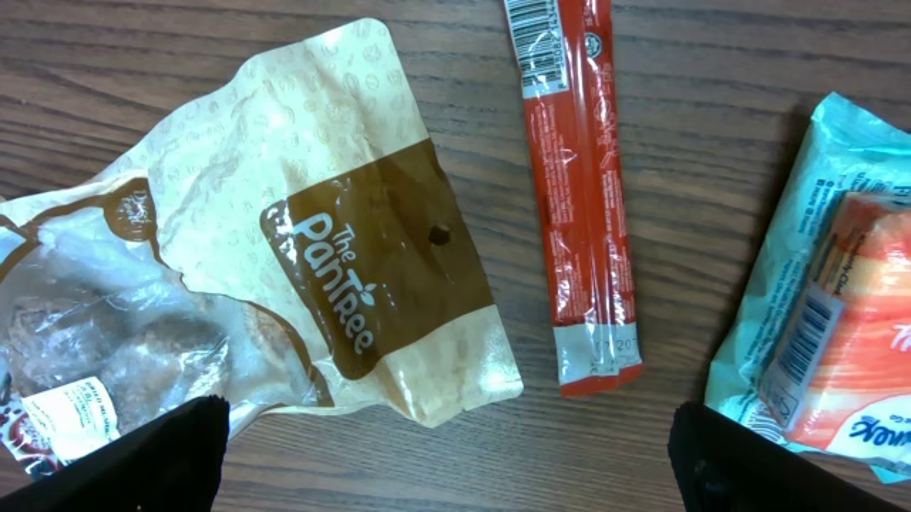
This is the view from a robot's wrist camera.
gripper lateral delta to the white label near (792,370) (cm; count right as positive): +10.3
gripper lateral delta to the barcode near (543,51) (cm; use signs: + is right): +2.8
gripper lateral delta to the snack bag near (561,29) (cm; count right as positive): +3.3
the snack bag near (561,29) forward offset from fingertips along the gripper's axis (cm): 8.5
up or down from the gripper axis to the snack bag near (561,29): up
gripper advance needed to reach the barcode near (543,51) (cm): 8.4
